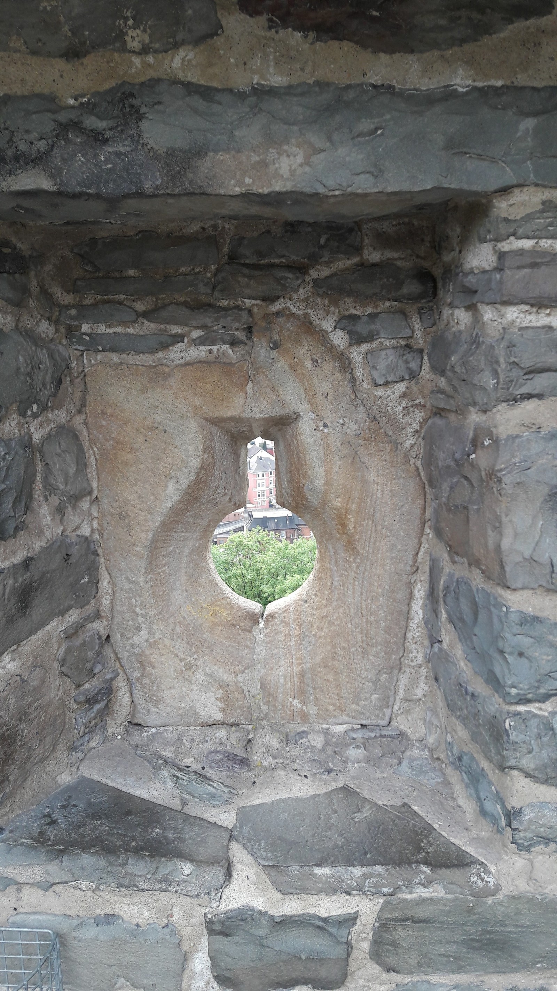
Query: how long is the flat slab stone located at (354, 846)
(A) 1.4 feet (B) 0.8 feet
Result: A
